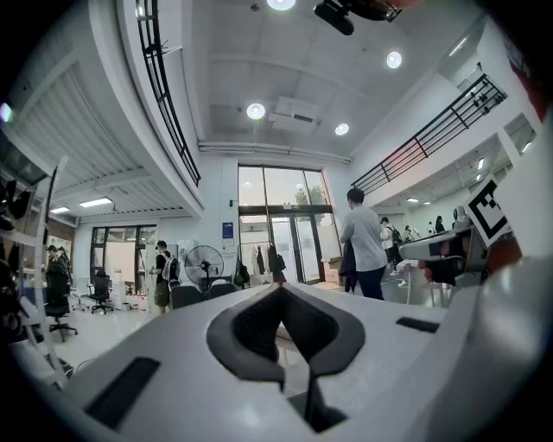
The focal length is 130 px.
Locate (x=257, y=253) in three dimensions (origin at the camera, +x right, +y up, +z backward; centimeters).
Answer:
(-53.1, -89.8, -336.9)

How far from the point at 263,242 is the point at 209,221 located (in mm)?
1610

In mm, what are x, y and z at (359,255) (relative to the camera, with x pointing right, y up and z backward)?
(877, -397, -1260)

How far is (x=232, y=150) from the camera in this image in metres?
3.877

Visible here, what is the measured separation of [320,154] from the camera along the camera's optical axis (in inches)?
189.43

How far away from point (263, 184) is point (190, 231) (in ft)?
9.001

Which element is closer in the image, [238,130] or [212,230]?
[212,230]

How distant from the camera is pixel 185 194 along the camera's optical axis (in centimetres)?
225.7

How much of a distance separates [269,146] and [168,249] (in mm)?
4263

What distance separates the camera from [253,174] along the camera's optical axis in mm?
4481

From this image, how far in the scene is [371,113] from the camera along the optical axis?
346.1 centimetres

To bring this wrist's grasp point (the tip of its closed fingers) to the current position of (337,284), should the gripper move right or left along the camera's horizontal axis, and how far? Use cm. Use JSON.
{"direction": "right", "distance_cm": 165.7}

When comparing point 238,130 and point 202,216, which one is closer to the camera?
point 202,216

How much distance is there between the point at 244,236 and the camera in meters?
3.731

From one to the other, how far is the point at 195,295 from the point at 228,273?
1853mm

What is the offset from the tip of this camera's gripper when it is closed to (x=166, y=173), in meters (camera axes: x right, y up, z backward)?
(-1.664, 0.744, -1.422)

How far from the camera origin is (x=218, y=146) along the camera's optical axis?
3.745 metres

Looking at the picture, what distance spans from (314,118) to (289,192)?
269.5 centimetres

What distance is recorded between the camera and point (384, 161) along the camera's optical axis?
368.1 cm

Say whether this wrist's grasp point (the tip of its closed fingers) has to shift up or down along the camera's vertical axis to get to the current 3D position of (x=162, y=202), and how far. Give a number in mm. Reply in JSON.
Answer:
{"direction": "up", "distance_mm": 481}

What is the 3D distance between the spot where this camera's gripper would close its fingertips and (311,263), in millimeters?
4296

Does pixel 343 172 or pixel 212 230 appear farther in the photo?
pixel 343 172

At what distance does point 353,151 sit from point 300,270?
5535mm

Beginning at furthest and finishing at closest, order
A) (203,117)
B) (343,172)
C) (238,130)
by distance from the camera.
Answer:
(343,172)
(238,130)
(203,117)

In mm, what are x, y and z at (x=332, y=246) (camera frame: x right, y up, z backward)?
(1915, -957, -4380)

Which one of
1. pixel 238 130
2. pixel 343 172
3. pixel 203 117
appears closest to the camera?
pixel 203 117

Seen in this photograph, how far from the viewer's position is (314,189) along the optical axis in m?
5.028
